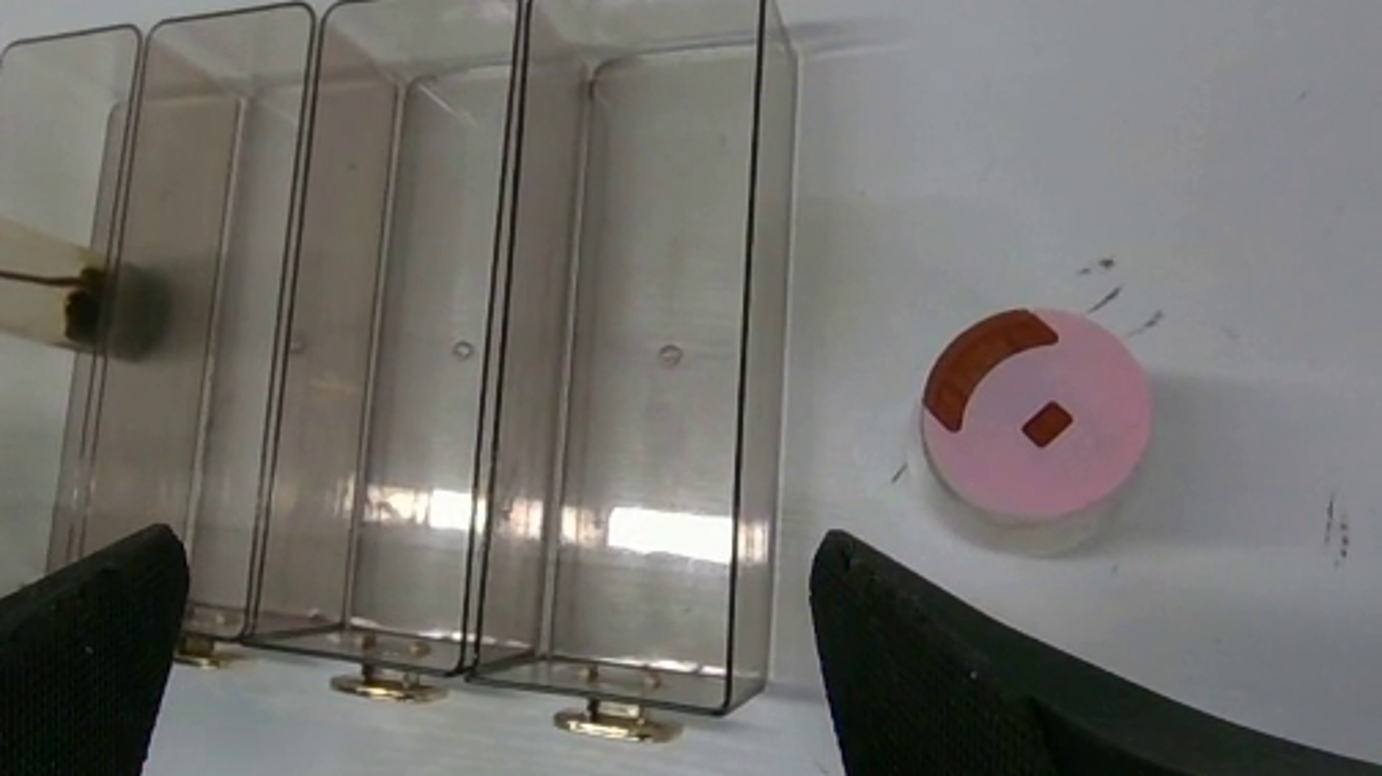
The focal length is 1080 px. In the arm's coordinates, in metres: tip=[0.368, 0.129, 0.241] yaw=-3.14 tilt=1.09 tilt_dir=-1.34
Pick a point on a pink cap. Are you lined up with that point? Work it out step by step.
Pink cap: pixel (1040, 398)
Going straight down, the gripper lands at: (793, 579)
Error right in the picture ≈ 0.074 m
Error up in the picture ≈ 0.037 m
Picture right, in the arm's axes = (cos(yaw), sin(yaw)) = (cos(-3.14), sin(-3.14)) = (-1.000, -0.002)
Picture up, in the arm's axes = (-sin(yaw), cos(yaw)) = (0.002, -1.000)
Move = error right · picture right + error up · picture up = 0.074 · (-1.000, -0.002) + 0.037 · (0.002, -1.000) = (-0.074, -0.037) m
Target = tip + move = (0.368, 0.129) + (-0.074, -0.037) = (0.294, 0.092) m
Length of the move = √((-0.074)² + (-0.037)²) = 0.083 m
Lined up (within 0.02 m)? 0.083 ≥ 0.02, so no
